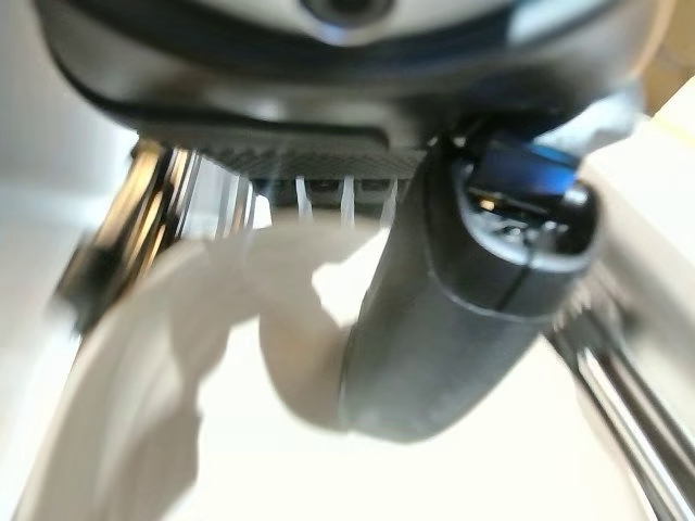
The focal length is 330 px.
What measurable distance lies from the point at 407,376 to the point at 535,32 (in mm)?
66

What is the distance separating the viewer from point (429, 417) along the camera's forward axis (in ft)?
0.273

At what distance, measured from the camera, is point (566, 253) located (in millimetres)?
50

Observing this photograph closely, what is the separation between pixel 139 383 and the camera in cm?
11.4

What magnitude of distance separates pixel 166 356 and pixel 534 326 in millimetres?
118

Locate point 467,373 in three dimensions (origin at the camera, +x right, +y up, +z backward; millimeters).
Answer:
(22, -21, -69)

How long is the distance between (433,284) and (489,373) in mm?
25

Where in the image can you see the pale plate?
(163, 357)

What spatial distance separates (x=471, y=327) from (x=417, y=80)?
1.65 inches

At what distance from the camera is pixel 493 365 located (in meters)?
0.066

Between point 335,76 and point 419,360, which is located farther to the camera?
point 419,360

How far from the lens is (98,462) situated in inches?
4.10

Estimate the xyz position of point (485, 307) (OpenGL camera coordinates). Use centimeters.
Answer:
(2.2, -0.6, -5.7)

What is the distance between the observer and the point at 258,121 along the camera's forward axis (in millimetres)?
55

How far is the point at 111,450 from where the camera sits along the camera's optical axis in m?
0.107

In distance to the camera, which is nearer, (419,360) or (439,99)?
(439,99)

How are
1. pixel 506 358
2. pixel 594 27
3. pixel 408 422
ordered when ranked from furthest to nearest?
pixel 408 422 → pixel 506 358 → pixel 594 27

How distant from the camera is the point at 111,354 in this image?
0.370ft
